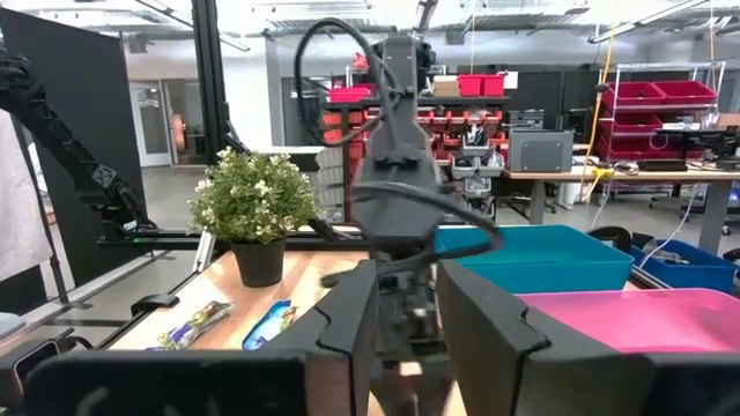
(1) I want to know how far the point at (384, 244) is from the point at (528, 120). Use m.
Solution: roughly 4.16 m
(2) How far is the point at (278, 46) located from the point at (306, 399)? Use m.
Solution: roughly 5.53 m
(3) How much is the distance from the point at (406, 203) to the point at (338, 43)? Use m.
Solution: roughly 5.03 m
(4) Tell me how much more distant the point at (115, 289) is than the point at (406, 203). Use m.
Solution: roughly 2.48 m
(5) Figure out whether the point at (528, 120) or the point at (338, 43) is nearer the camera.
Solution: the point at (528, 120)
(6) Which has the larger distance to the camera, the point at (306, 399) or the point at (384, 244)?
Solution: the point at (384, 244)
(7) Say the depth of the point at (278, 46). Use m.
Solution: roughly 4.96 m
